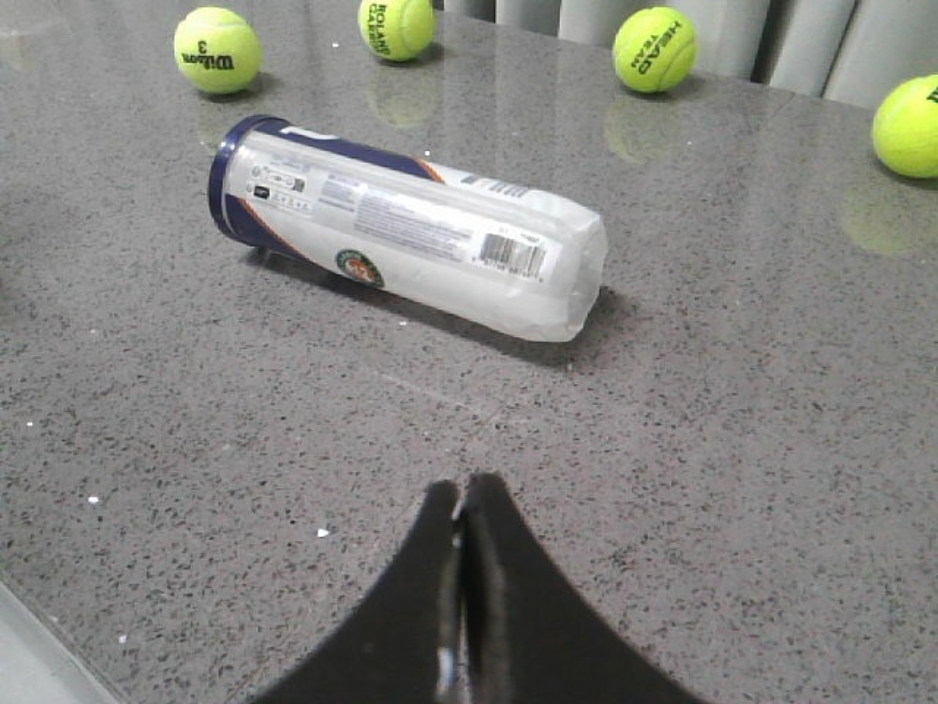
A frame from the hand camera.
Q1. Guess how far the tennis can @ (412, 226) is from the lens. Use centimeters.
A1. Looks like 36.1 cm.

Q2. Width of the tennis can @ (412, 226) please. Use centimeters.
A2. It's about 7.0 cm across.

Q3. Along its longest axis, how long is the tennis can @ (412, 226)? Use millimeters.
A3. About 224 mm, I think.

